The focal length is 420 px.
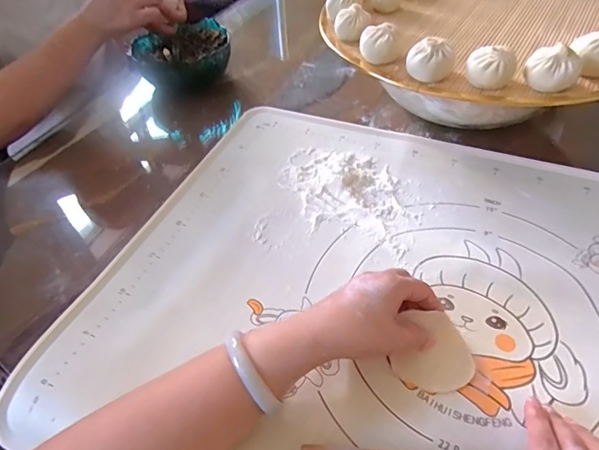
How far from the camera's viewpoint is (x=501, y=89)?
417 millimetres

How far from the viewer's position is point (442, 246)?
0.44m

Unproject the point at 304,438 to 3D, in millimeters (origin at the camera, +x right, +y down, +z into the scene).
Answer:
(4, 163, 323)

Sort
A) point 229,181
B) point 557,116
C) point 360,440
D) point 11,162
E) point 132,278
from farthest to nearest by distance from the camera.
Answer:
point 557,116 → point 11,162 → point 229,181 → point 132,278 → point 360,440

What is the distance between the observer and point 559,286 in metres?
0.40

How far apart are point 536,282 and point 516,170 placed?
6.52 inches

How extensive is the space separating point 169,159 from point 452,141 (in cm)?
38.6

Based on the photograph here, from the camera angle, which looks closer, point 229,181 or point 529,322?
point 529,322

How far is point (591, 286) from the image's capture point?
0.40 m

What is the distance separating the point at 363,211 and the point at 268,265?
0.12 meters

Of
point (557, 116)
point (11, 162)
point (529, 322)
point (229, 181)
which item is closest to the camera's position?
point (529, 322)

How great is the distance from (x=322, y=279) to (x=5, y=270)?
1.087 ft

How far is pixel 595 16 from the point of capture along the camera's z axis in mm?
507

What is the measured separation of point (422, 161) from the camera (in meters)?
0.53

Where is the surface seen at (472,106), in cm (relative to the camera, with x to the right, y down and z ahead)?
(20.6, -14.1, 50.1)

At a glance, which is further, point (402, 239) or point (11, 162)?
point (11, 162)

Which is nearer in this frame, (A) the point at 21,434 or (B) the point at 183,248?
(A) the point at 21,434

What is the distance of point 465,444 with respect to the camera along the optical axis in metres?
0.31

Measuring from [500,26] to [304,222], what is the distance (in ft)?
1.08

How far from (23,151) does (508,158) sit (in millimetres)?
647

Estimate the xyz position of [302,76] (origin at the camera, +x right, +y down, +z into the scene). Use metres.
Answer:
(0.005, -0.239, 0.678)

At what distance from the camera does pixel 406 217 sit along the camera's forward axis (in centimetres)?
46.9

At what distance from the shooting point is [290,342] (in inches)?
11.53
